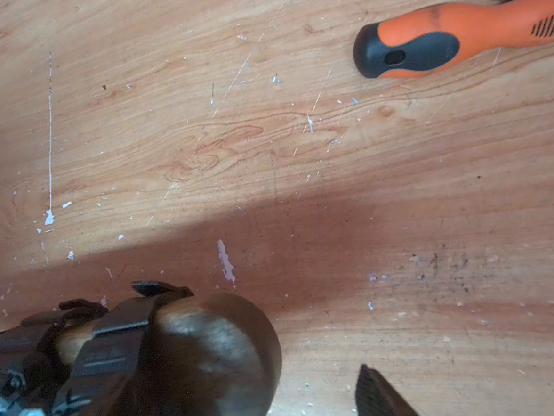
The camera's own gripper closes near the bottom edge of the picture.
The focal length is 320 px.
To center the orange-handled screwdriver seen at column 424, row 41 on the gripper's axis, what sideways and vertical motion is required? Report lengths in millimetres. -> Go 95 mm right and 87 mm up.
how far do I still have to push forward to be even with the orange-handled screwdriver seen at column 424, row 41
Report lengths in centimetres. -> Approximately 13.0 cm.
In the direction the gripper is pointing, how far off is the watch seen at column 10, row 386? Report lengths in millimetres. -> 19 mm more.
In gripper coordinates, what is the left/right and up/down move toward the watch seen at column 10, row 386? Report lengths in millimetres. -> Move 94 mm left and 27 mm down.
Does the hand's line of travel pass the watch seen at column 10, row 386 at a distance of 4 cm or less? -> No
